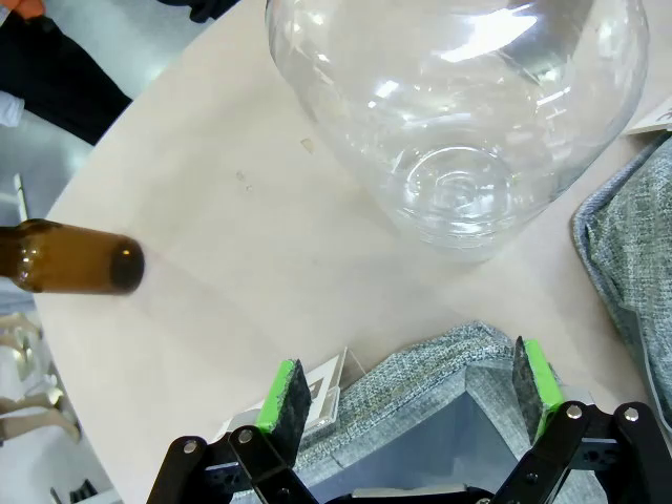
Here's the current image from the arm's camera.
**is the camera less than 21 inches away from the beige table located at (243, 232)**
Yes.

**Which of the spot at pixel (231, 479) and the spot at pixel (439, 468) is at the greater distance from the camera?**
The farther one is the spot at pixel (439, 468).

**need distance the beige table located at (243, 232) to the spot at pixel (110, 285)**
~4.9 inches

